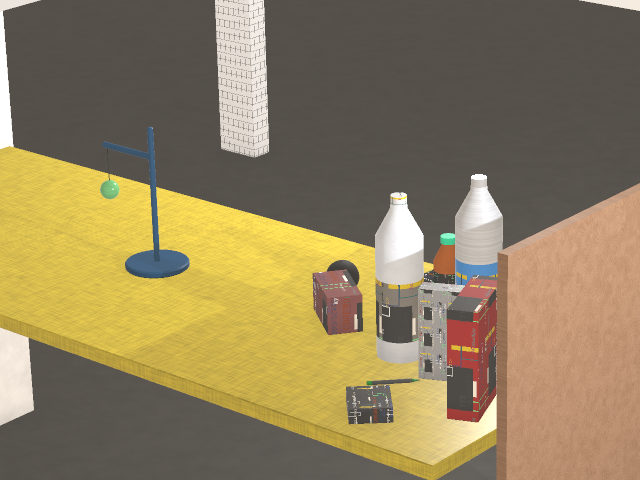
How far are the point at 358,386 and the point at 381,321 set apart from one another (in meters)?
0.19

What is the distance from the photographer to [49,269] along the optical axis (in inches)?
177.17

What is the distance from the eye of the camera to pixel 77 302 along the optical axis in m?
4.33

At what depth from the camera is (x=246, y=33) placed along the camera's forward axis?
7.18 m

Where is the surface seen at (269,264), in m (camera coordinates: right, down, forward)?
(-0.103, 0.050, 4.496)

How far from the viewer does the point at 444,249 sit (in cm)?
415.2

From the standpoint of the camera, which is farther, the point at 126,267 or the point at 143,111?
the point at 143,111

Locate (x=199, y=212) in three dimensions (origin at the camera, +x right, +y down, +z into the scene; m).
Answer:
(-0.263, -0.060, 4.797)

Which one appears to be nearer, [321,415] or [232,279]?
[321,415]

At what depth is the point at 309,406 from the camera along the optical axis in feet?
12.64

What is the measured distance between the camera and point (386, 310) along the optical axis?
398.9 centimetres

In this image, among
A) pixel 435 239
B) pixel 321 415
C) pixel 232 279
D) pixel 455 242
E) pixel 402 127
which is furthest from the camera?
pixel 402 127

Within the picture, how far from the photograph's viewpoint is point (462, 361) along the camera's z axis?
3.74 meters

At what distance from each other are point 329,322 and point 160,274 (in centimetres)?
45.9

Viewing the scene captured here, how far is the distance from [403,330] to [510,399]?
0.55 meters

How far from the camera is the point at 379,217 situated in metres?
6.76

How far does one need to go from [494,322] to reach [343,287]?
0.44 m
